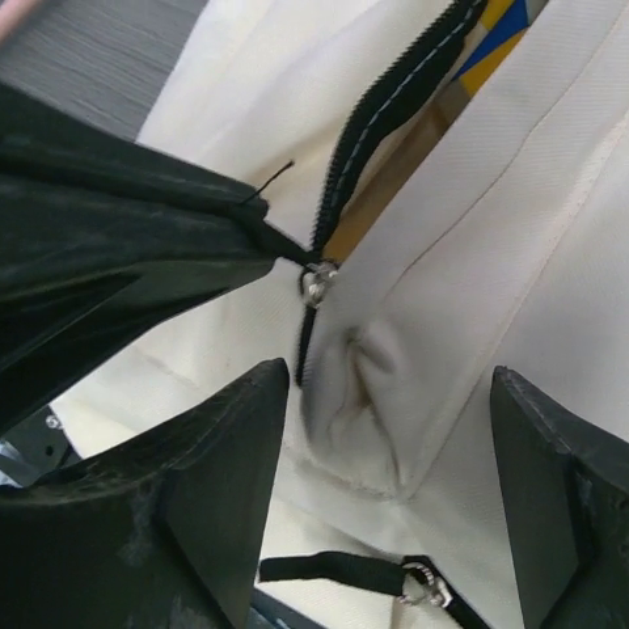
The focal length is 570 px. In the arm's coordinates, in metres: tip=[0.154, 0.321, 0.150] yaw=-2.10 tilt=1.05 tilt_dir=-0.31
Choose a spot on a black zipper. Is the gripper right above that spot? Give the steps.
Black zipper: at (399, 95)
Where the gripper would land: (387, 380)
Error right in the image ≈ 0.005 m
Error up in the image ≈ 0.076 m
Image right, in the arm's axes = (cos(yaw), sin(yaw)) = (cos(-2.10), sin(-2.10)) = (-0.505, -0.863)
Image up, in the arm's axes = (-sin(yaw), cos(yaw)) = (0.863, -0.505)
Move = error right · image right + error up · image up = 0.005 · (-0.505, -0.863) + 0.076 · (0.863, -0.505) = (0.063, -0.043) m
Target = tip + move = (0.154, 0.321) + (0.063, -0.043) = (0.217, 0.278) m
Length of the move = √(0.063² + (-0.043)²) = 0.076 m
Lined up (within 0.02 m)? 0.076 ≥ 0.02, so no
